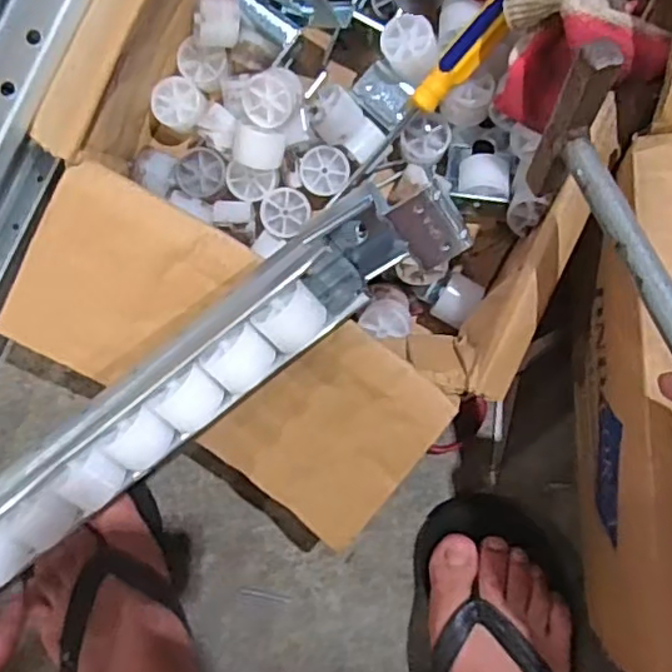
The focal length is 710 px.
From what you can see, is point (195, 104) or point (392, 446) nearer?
point (392, 446)

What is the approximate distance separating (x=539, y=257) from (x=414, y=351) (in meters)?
0.096

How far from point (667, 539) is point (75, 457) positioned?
31.2 cm

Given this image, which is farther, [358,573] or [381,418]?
[358,573]

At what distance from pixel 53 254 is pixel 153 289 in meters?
0.060

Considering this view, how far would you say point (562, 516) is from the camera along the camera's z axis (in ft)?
1.711

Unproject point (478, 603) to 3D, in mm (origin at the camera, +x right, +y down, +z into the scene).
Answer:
(94, 175, 491)

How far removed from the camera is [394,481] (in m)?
0.430

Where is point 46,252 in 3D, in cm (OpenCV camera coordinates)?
(-16.9, -5.0, 41.4)

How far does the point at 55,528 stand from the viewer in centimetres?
41.3

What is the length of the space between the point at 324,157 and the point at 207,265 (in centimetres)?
12.5

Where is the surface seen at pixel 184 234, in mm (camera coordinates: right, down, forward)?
(-88, -59, 410)

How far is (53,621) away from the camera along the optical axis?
19.61 inches

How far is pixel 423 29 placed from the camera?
44.5 centimetres

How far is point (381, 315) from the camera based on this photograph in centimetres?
46.4

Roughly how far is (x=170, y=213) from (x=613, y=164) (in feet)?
0.838

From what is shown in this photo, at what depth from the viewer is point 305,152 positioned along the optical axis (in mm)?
483

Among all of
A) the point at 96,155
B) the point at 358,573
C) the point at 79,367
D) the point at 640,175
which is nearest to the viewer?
the point at 640,175

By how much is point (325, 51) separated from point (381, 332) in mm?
209

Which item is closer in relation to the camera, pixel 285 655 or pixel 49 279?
pixel 49 279

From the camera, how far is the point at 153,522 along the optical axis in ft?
1.735

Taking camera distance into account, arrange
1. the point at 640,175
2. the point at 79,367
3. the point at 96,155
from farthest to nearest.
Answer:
the point at 79,367 > the point at 96,155 > the point at 640,175

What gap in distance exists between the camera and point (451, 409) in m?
0.408
